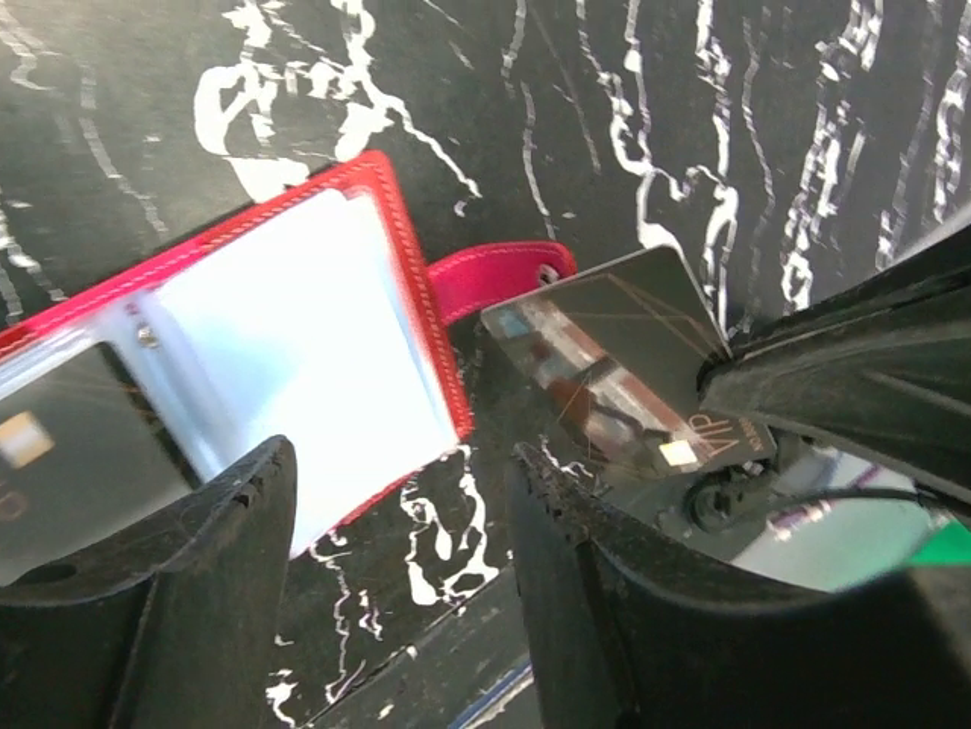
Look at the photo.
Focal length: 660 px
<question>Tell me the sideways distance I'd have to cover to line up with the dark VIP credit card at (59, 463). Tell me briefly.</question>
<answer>0.078 m to the left, more or less.</answer>
